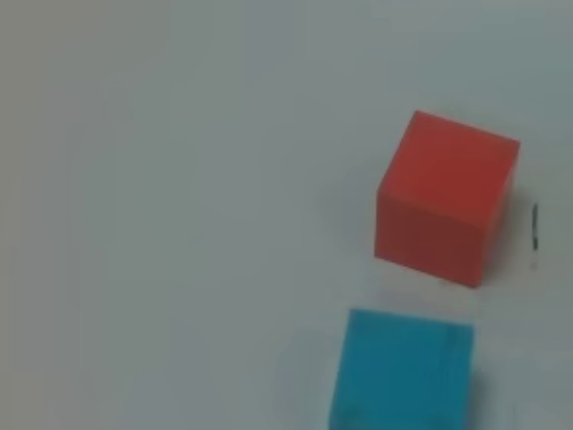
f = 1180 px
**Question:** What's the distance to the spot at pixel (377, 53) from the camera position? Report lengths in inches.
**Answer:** Approximately 19.6 inches.

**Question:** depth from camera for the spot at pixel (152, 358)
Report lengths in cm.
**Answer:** The spot at pixel (152, 358) sits about 40.8 centimetres away.

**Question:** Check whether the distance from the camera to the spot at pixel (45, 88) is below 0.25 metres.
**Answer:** no

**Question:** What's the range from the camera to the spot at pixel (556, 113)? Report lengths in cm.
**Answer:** About 47.6 centimetres.

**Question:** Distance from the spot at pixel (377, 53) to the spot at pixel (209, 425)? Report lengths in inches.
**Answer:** 7.3 inches

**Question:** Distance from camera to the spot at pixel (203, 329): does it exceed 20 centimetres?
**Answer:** yes

